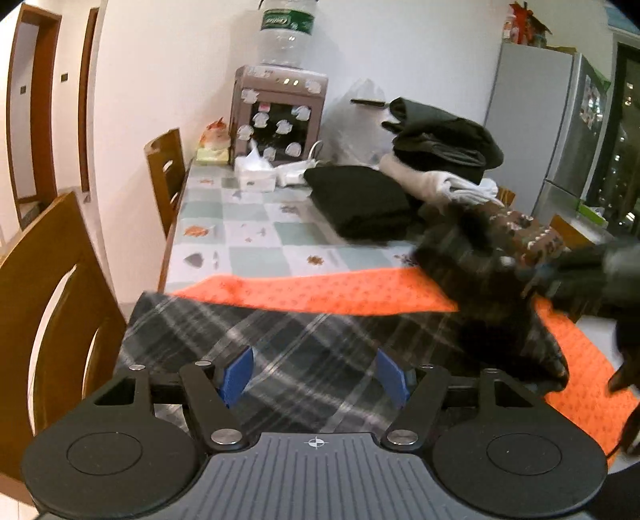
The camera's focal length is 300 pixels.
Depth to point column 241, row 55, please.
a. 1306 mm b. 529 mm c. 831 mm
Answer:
c. 831 mm
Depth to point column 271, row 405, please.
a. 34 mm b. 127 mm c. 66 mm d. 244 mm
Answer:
d. 244 mm
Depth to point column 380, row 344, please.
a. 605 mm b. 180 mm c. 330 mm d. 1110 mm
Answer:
c. 330 mm
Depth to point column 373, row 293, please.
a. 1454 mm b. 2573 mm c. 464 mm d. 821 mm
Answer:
c. 464 mm
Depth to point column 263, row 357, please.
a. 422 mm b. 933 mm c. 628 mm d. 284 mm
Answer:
d. 284 mm
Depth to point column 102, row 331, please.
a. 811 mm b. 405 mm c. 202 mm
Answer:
b. 405 mm
